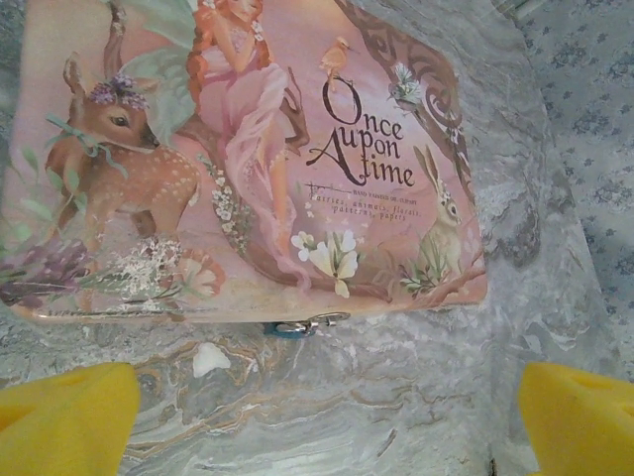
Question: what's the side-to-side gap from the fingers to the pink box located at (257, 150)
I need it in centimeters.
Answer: Close to 3.0 centimeters to the left.

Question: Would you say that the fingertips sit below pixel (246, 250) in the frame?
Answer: Yes.

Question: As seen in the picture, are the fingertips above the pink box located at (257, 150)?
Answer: No.

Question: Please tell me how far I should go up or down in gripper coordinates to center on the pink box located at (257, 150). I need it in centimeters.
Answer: Move the gripper 3.4 centimeters up.

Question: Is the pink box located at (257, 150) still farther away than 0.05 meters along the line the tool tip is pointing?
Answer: Yes

